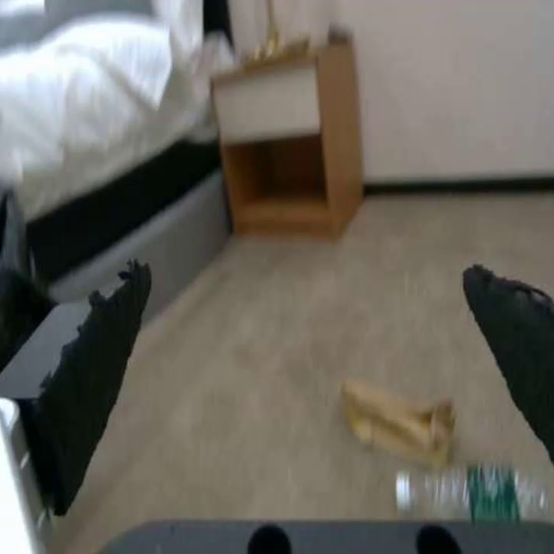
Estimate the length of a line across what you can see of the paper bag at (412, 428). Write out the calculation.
Physical size: about 17.7 cm
Endpoints: (343, 413), (453, 437)
Size in pixels = sqrt((453 - 343)^2 + (437 - 413)^2) = 113 px
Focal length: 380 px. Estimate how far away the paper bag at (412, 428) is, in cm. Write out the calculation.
Depth = focal length * physical size / size in pixels = 380 * 17.7 / 113 = 59.5 cm
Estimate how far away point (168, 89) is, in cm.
104.0
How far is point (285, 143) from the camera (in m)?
1.51
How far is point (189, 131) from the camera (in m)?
1.21
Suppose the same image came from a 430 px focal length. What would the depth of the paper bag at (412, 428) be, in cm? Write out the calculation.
Depth = focal length * physical size / size in pixels = 430 * 17.7 / 113 = 67.4 cm
